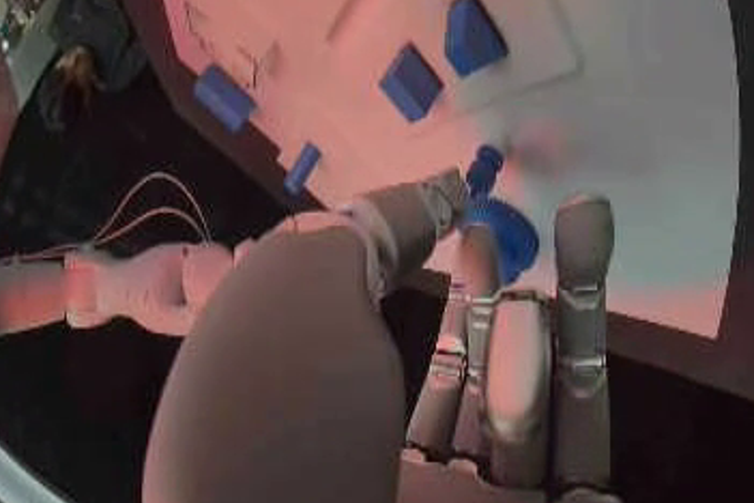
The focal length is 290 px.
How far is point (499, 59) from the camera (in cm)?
8.7
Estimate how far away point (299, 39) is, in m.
0.14
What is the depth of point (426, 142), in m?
0.17
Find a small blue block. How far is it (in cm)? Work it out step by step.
Position in the image: (409, 84)
Opposite edges: (393, 61), (429, 106)
Size in pixels = √((429 − 393)² + (106 − 61)²) = 58 px
Real size ≈ 2.2 cm
Distance = focal length × real size / size in pixels = 290 × 2.2 / 58 = 11.0 cm
